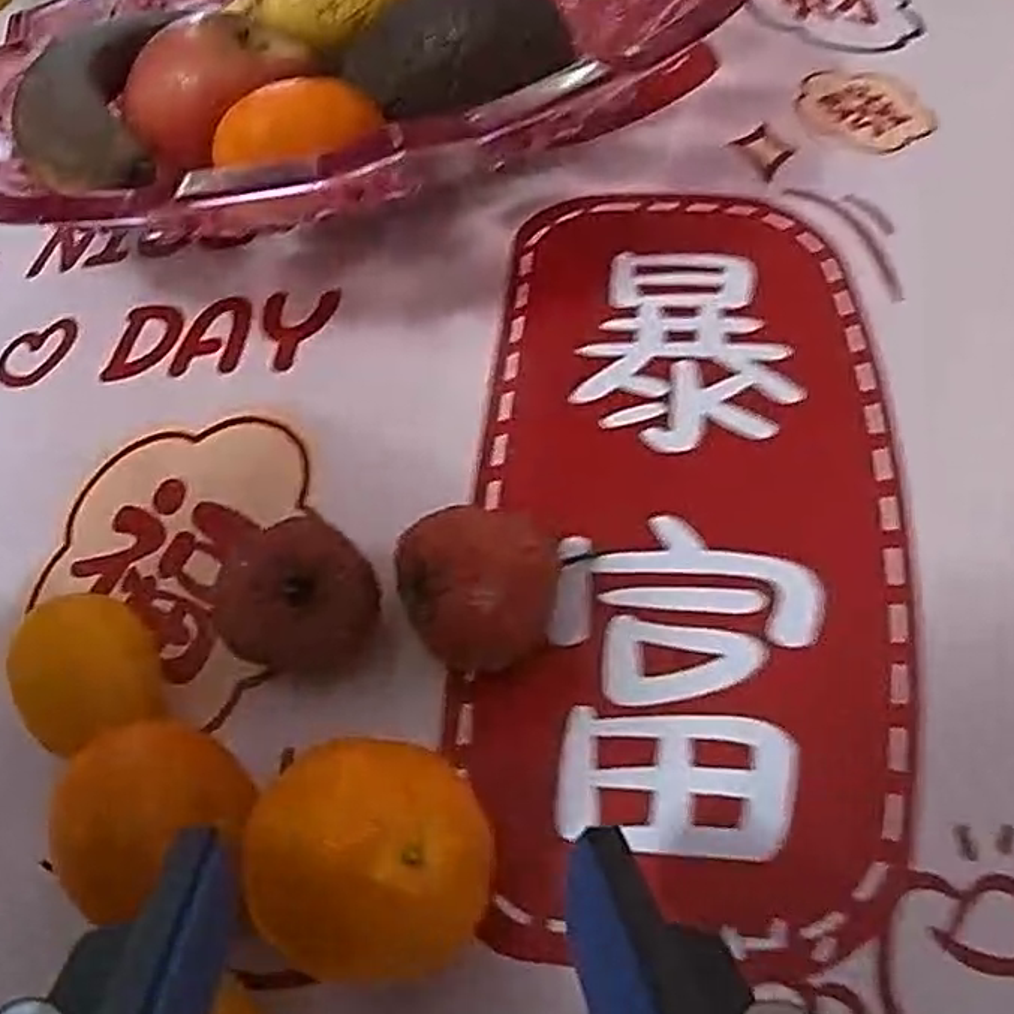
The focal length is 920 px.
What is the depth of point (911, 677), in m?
0.158
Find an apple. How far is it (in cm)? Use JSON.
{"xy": [199, 62], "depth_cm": 23.0}
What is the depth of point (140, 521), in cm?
22.1
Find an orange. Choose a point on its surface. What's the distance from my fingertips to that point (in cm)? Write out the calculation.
Where the fingertips would meet: at (406, 861), depth ≈ 12.9 cm
Orange: at (366, 866), depth ≈ 13.1 cm
Ahead = object depth - fingertip depth = 13.1 - 12.9 = 0.2 cm
Right of the fingertips ≈ -0.6 cm
Down from the fingertips ≈ 0.1 cm
Distance = sqrt(ahead^2 + right^2 + down^2) = sqrt(0.2^2 + (-0.6)^2 + 0.1^2) = 0.6 cm
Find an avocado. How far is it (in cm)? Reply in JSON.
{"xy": [457, 42], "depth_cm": 21.7}
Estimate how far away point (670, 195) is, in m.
0.241
